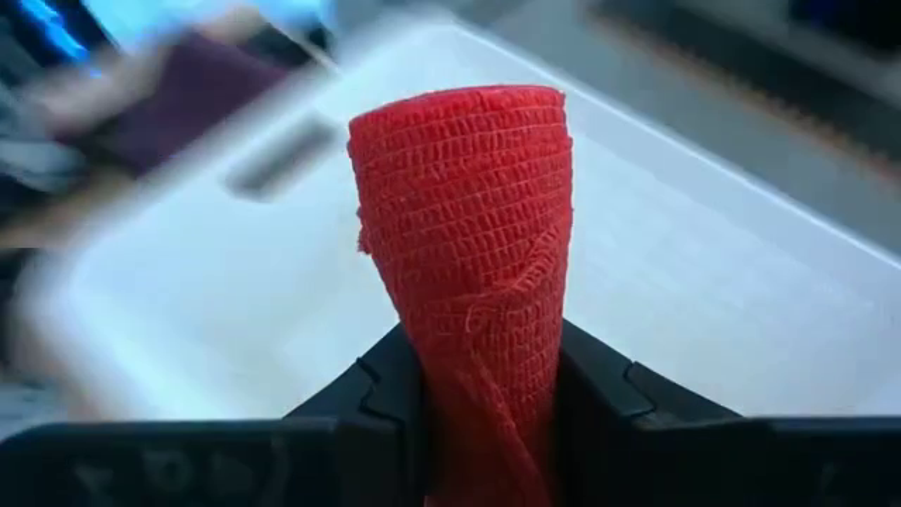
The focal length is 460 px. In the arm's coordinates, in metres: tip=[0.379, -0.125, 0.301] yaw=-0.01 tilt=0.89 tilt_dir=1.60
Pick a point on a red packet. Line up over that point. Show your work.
Red packet: at (463, 211)
Spot straight below the gripper: (492, 332)
Gap right in the picture ≈ -0.006 m
Gap up in the picture ≈ 0.002 m
Picture right, in the arm's axes = (cos(yaw), sin(yaw)) = (cos(-0.01), sin(-0.01)) = (1.000, -0.010)
Picture up, in the arm's axes = (-sin(yaw), cos(yaw)) = (0.010, 1.000)
Move = gap right × picture right + gap up × picture up = -0.006 × (1.000, -0.010) + 0.002 × (0.010, 1.000) = (-0.006, 0.002) m
Target = tip + move = (0.379, -0.125) + (-0.006, 0.002) = (0.373, -0.123) m
Distance to move = √((-0.006)² + 0.002²) = 0.006 m
Already lined up (within 0.02 m)? 0.006 < 0.02, so yes
